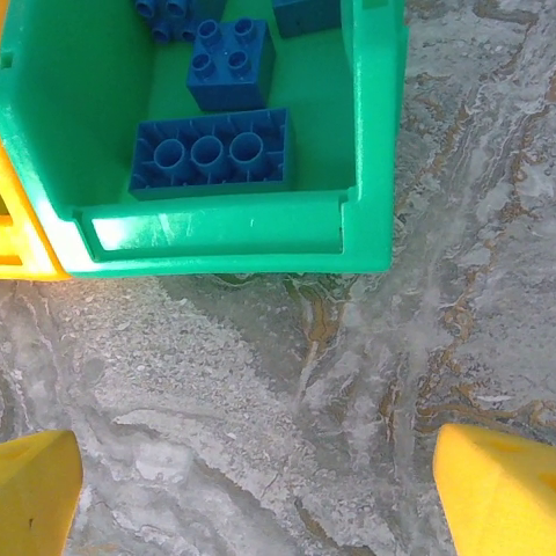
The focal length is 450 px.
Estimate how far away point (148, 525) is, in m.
0.174
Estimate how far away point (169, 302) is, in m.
0.195
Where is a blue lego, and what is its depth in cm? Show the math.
Location: (229, 78)
Edges: (190, 64), (273, 64)
Apparent span = 273 − 190 = 83 px
True span ≈ 3.7 cm
Distance from the camera = focal length × true span / apparent span = 450 × 3.7 / 83 = 20.1 cm
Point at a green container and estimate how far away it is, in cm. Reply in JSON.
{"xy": [82, 74], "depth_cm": 16.7}
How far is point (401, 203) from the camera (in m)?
0.177
